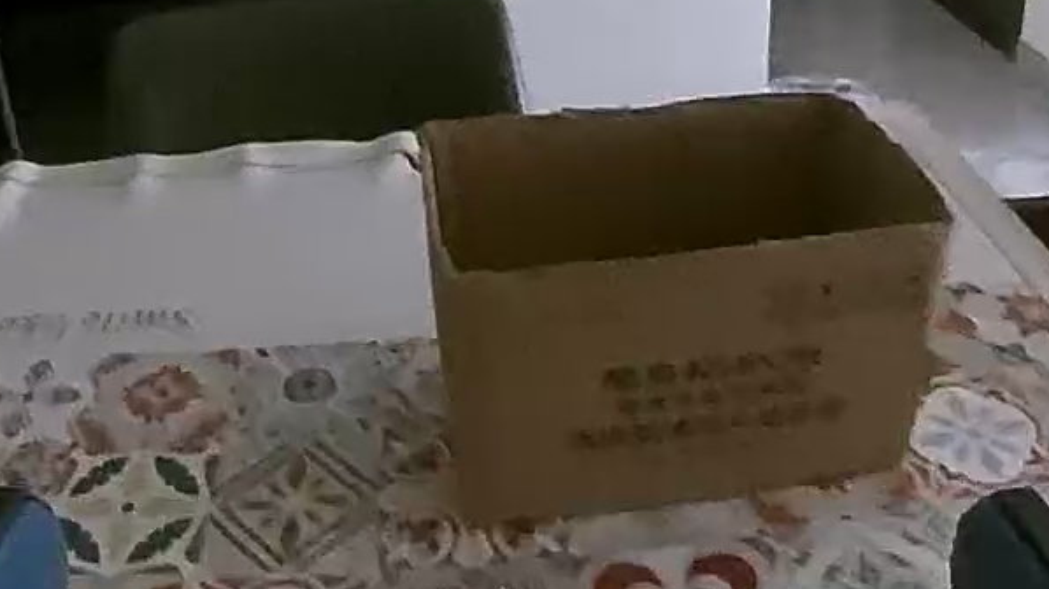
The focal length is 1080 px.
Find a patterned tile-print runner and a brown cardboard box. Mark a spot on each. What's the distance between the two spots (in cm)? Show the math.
Patterned tile-print runner: pixel (281, 570), depth: about 48.3 cm
Brown cardboard box: pixel (672, 300), depth: about 44.4 cm
Offset across the image: about 22.2 cm
Depth offset = 48.3 - 44.4 = 3.9 cm
Distance = sqrt(offset across the image^2 + depth offset^2) = sqrt(22.2^2 + 3.9^2) = 22.5 cm
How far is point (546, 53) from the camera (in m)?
1.69
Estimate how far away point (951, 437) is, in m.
0.54
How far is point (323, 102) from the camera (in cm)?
92.1
